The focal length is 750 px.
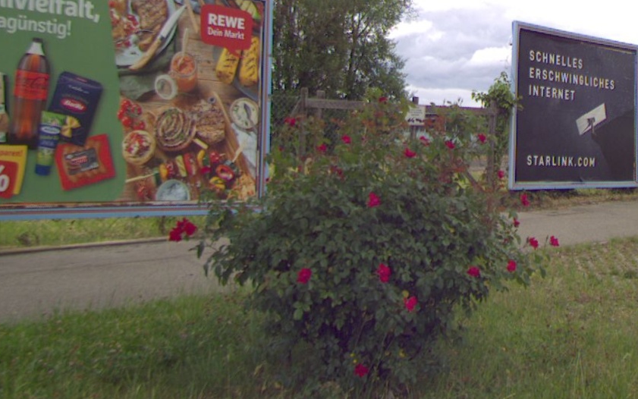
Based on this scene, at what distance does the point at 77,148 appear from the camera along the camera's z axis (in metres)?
8.98

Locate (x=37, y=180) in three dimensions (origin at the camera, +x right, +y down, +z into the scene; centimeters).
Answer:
(-300, -22, 881)

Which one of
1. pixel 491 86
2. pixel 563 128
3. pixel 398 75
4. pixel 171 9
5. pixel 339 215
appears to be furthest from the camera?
pixel 398 75

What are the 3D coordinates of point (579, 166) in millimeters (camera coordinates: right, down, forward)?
(4873, -567, 13517)

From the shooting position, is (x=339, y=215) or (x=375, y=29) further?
(x=375, y=29)

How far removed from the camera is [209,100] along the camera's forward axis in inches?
382

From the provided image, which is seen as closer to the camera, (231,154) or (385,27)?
(231,154)

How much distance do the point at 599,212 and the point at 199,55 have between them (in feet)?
21.8

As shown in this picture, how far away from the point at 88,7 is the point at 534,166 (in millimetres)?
7597

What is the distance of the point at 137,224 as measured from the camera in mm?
10179

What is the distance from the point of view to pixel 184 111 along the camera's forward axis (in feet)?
31.4

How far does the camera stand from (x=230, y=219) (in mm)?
4507

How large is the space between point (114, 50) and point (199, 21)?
3.62 feet

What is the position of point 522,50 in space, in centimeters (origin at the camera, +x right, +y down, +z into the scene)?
(351, -246, 1253)

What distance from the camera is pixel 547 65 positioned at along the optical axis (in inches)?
507

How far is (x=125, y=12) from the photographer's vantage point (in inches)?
361

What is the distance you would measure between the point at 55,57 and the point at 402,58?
115 feet

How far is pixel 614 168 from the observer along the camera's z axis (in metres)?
14.1

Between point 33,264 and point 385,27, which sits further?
point 385,27

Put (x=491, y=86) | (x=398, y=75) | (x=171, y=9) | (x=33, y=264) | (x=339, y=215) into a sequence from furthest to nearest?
1. (x=398, y=75)
2. (x=491, y=86)
3. (x=171, y=9)
4. (x=33, y=264)
5. (x=339, y=215)

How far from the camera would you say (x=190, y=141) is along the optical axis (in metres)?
9.62

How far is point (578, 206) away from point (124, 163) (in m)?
7.57

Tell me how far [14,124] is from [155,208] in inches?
69.6
